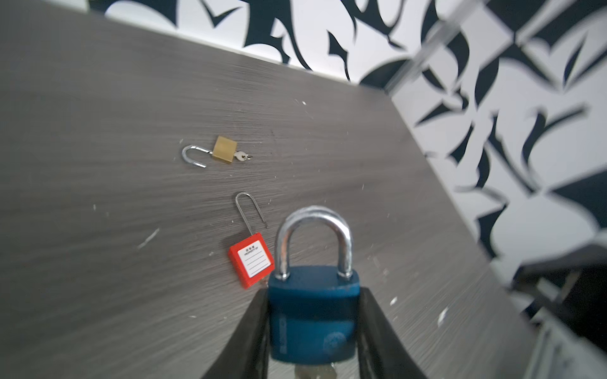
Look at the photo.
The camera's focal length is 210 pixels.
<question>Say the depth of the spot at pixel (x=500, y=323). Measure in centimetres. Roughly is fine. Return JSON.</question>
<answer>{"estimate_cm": 43}</answer>
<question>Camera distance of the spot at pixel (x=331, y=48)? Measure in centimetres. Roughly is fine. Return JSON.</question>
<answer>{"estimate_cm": 56}</answer>
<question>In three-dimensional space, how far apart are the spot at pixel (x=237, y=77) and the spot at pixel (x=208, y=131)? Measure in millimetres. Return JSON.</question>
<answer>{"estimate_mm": 145}</answer>
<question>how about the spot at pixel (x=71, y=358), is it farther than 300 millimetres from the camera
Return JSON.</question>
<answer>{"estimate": false}</answer>
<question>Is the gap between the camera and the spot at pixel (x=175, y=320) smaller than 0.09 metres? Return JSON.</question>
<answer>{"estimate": false}</answer>
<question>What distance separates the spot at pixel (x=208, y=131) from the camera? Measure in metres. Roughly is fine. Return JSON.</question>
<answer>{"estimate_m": 0.31}</answer>
